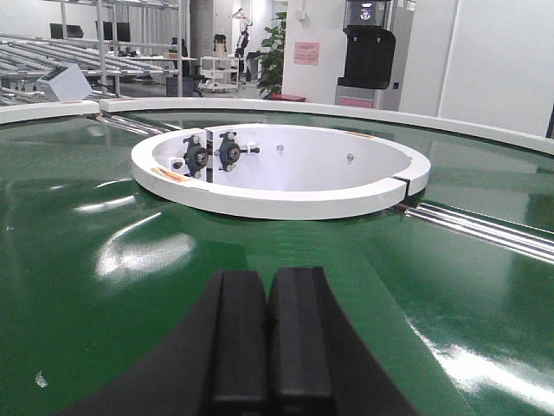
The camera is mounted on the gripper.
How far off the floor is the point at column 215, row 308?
~18.3 cm
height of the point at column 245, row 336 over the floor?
~18.3 cm
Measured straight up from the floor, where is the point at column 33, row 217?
~0.0 cm
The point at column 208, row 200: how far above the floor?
~2.3 cm
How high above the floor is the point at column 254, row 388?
~18.2 cm
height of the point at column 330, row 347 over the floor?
~18.5 cm
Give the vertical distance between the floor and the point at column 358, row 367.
~18.4 cm
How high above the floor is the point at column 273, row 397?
~18.3 cm
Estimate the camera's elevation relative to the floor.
~24.3 cm
